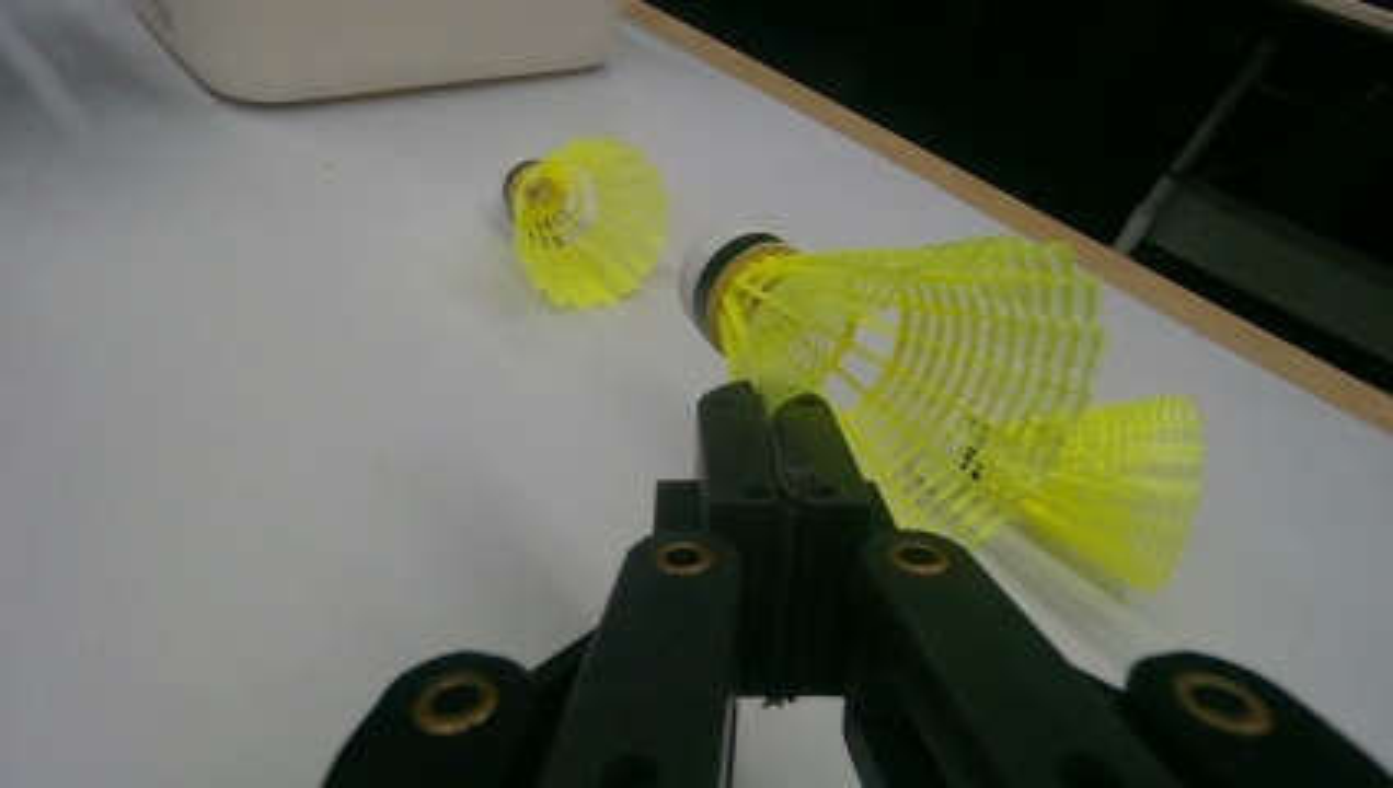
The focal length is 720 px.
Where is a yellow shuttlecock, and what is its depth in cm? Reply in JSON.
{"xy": [586, 198], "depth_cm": 28.6}
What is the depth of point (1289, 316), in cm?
145.4
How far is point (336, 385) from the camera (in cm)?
22.9
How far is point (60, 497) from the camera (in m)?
0.183
